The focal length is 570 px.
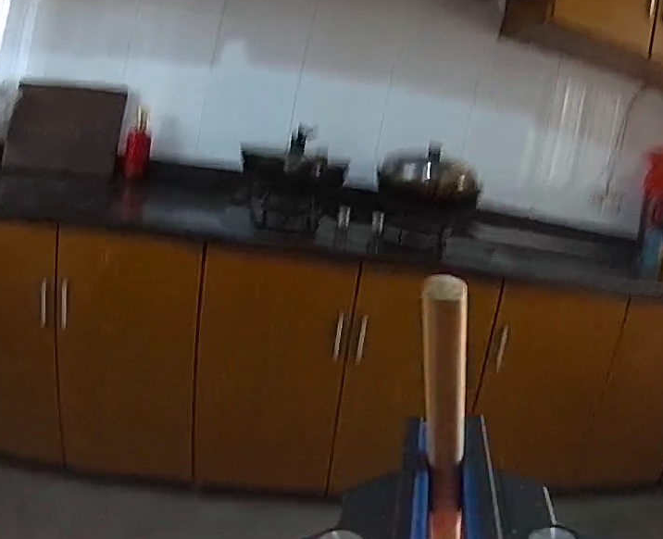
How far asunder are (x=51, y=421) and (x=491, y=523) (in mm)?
1608

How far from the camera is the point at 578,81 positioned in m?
1.91

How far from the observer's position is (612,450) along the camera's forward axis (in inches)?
64.22

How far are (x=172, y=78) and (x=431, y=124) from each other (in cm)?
90.0

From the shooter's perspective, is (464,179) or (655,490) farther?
(655,490)

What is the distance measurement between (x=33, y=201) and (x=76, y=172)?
404 millimetres

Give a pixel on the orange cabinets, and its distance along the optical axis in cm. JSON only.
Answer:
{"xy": [122, 329], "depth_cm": 137.2}

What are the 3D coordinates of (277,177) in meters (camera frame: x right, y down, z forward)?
(-0.150, -0.247, 1.522)

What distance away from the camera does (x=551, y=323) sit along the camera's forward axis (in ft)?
4.89

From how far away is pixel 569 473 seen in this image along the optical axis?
163.4 centimetres

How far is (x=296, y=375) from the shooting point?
4.760ft

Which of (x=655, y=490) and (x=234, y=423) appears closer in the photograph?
(x=234, y=423)

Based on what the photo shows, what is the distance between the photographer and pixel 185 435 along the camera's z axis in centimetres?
146.4

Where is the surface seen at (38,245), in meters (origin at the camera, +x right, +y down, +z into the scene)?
(-0.745, -0.065, 1.299)

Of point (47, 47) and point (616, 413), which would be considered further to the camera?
point (47, 47)

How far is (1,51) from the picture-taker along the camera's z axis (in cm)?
169.7

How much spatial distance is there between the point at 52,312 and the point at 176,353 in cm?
35.0

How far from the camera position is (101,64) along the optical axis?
1751 millimetres
